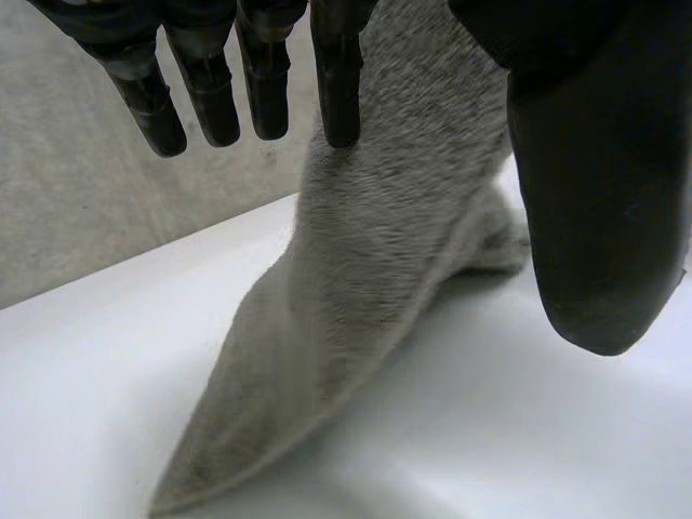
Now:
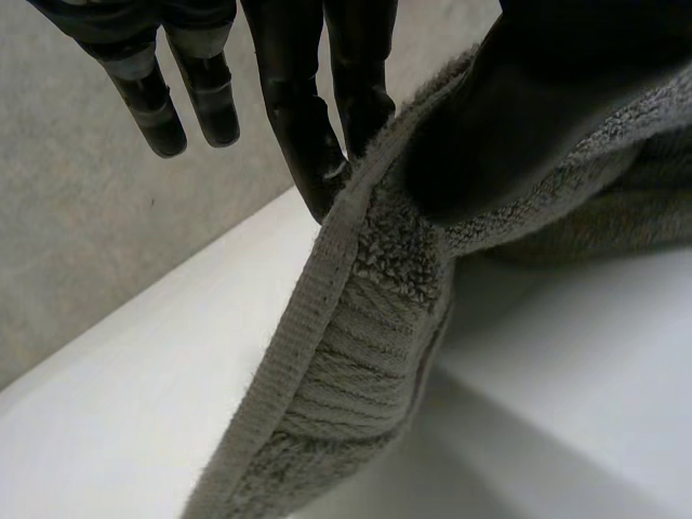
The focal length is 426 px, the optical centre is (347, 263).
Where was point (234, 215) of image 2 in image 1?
[74, 268]
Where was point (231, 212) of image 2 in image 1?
[72, 264]
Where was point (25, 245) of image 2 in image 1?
out of view
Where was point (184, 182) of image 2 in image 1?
[14, 218]
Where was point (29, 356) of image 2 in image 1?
out of view
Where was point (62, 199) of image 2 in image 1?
out of view
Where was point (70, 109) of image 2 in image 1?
out of view
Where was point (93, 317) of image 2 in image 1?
out of view
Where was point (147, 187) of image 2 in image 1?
out of view
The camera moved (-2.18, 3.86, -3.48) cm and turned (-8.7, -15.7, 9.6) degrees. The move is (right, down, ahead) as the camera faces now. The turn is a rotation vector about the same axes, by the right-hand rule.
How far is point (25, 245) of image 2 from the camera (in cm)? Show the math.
Same point in image 1: out of view, so can't triangulate
Depth by eye ≈ 57.2 cm
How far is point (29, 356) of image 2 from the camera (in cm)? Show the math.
Same point in image 1: out of view, so can't triangulate
Depth by eye ≈ 60.1 cm
